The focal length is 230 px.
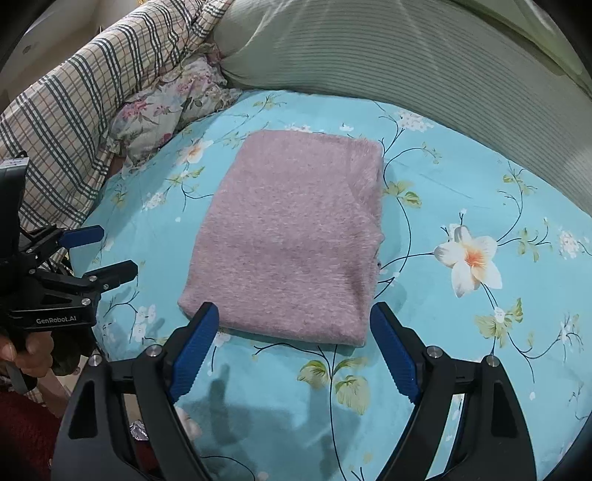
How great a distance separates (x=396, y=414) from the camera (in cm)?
17.2

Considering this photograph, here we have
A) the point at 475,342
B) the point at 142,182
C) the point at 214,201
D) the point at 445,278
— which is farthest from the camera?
the point at 142,182

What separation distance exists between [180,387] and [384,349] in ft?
0.312

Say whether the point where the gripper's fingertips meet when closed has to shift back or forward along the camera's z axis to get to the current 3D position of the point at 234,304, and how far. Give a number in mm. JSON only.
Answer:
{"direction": "forward", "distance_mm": 108}

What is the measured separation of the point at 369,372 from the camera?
0.206 m

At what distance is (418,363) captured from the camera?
0.233 ft

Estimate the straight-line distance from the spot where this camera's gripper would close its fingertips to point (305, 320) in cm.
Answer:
9.5

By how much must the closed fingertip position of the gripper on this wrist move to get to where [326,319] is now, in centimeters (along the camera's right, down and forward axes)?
(3.1, 3.4, 8.3)

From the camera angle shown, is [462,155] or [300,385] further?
[462,155]

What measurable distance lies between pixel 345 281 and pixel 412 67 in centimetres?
44.2

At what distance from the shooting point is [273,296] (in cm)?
23.5

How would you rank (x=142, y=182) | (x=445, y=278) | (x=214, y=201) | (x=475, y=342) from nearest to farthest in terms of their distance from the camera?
(x=475, y=342) < (x=445, y=278) < (x=214, y=201) < (x=142, y=182)

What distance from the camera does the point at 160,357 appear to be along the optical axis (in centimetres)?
7.2

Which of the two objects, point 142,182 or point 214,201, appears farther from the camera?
point 142,182

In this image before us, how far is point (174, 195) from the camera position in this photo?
1.307 feet

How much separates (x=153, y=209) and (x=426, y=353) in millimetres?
474

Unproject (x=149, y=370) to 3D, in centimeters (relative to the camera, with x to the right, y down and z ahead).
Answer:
(-5.5, 4.7, 6.5)

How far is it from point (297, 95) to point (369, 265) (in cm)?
48.7

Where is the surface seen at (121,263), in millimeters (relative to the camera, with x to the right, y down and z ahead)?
(-129, 12, 136)

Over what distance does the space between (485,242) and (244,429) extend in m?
0.394

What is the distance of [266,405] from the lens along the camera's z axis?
7.97 inches

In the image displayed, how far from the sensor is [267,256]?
0.254 metres

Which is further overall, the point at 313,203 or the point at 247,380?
the point at 313,203

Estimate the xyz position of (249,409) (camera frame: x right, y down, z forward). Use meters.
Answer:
(-0.048, 0.177, 0.200)

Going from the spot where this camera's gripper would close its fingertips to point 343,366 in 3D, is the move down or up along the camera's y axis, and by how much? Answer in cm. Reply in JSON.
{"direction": "down", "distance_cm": 9.0}

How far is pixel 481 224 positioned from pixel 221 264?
0.374 metres

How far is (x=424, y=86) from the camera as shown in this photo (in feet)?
1.053
